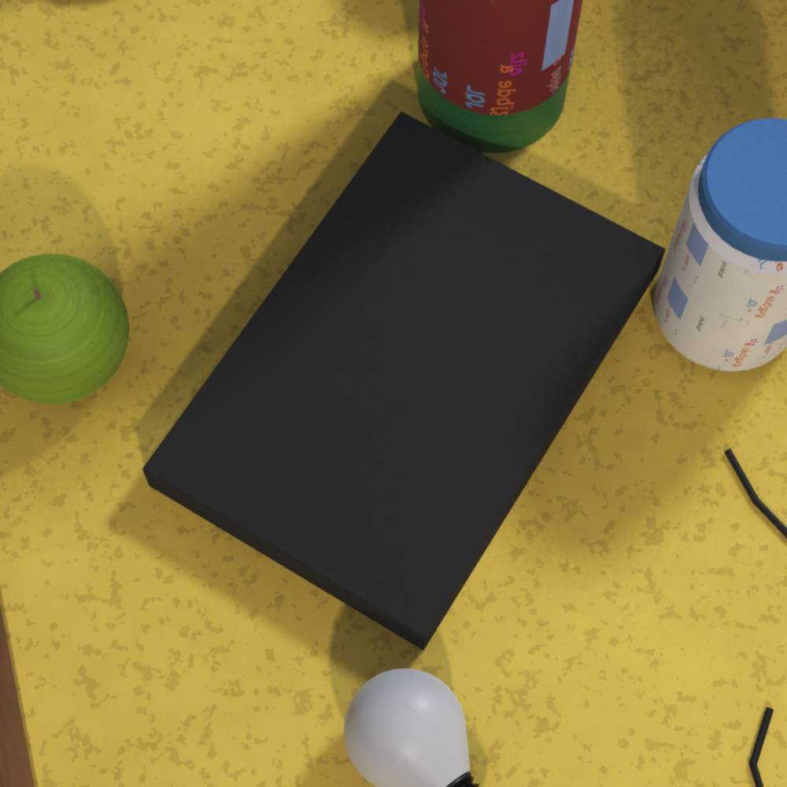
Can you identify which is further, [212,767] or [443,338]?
[443,338]

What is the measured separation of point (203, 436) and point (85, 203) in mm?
175

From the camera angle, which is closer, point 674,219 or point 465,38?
point 465,38

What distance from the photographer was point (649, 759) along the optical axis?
0.787m

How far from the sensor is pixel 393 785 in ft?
2.439

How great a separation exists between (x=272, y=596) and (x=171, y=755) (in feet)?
0.309

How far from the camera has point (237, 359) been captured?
0.843 meters

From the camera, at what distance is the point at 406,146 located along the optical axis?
2.939ft

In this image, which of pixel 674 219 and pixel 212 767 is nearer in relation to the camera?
pixel 212 767

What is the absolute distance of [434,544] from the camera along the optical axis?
803mm

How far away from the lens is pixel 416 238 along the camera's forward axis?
872 mm

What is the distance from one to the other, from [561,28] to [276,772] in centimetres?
40.9

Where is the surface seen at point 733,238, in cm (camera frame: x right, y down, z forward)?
(16.1, -7.3, 75.2)

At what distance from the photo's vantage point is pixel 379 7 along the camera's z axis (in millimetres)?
967

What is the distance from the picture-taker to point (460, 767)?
745 millimetres

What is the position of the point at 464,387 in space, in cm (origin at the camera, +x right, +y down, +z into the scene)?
(3.7, -0.3, 83.7)

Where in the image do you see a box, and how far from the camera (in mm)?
(406, 376), 840 mm

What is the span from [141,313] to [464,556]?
9.14 inches
